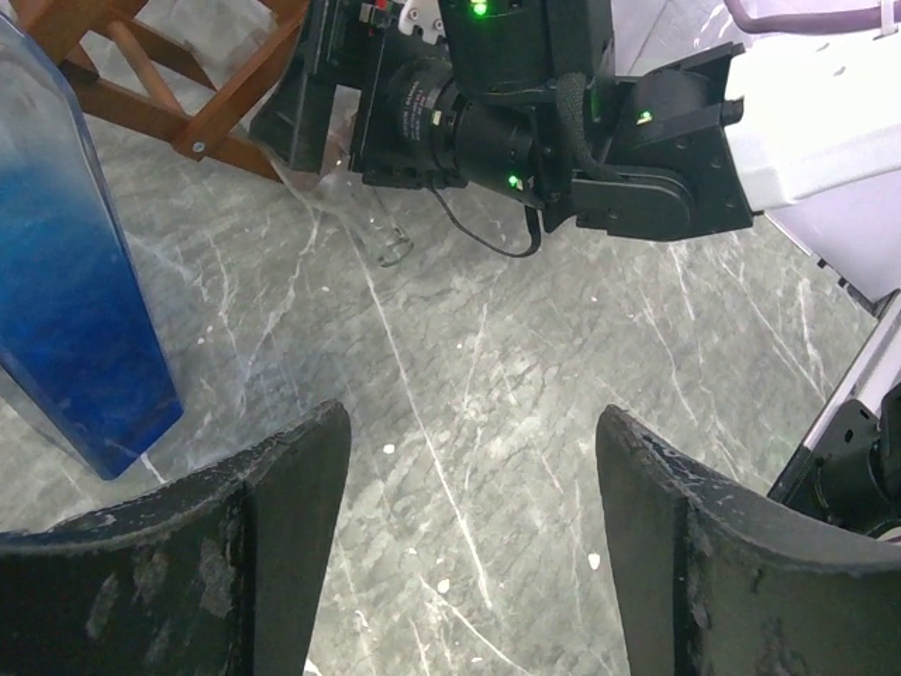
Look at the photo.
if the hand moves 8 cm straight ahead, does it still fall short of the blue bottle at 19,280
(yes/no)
no
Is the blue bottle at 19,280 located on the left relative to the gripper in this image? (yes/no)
yes
